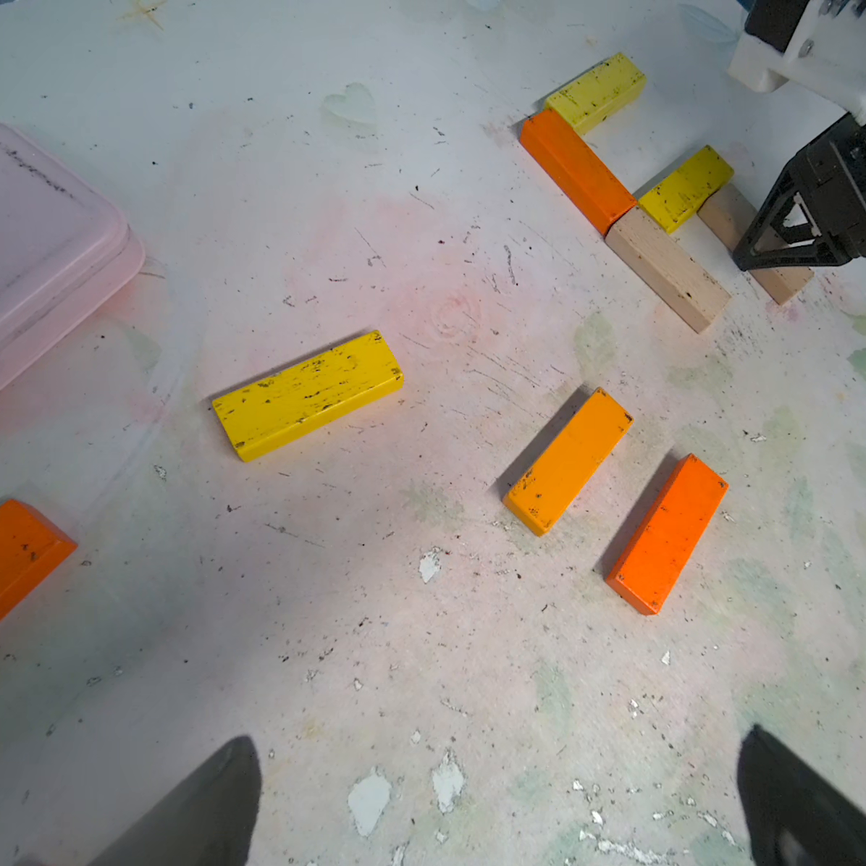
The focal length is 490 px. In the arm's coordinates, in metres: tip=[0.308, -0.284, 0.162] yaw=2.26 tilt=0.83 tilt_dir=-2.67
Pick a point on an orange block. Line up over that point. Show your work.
Orange block: pixel (661, 547)
Where the gripper would land: (427, 683)
Error right in the image ≈ 0.121 m
Error up in the image ≈ 0.061 m
Image right, in the arm's axes = (cos(yaw), sin(yaw)) = (cos(2.26), sin(2.26)) = (-0.636, 0.772)
Image up, in the arm's axes = (-sin(yaw), cos(yaw)) = (-0.772, -0.636)
Move = error right · image right + error up · image up = 0.121 · (-0.636, 0.772) + 0.061 · (-0.772, -0.636) = (-0.124, 0.055) m
Goal = tip + move = (0.308, -0.284) + (-0.124, 0.055) = (0.184, -0.229) m
Distance to move = √((-0.124)² + 0.055²) = 0.136 m
Already lined up (within 0.02 m)? 0.136 ≥ 0.02, so no
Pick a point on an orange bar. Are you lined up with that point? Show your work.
Orange bar: pixel (574, 167)
Where the gripper would land: (427, 683)
Error right in the image ≈ 0.079 m
Error up in the image ≈ 0.291 m
Image right, in the arm's axes = (cos(yaw), sin(yaw)) = (cos(2.26), sin(2.26)) = (-0.636, 0.772)
Image up, in the arm's axes = (-sin(yaw), cos(yaw)) = (-0.772, -0.636)
Move = error right · image right + error up · image up = 0.079 · (-0.636, 0.772) + 0.291 · (-0.772, -0.636) = (-0.275, -0.124) m
Goal = tip + move = (0.308, -0.284) + (-0.275, -0.124) = (0.033, -0.408) m
Distance to move = √((-0.275)² + (-0.124)²) = 0.302 m
Lined up (within 0.02 m)? 0.302 ≥ 0.02, so no
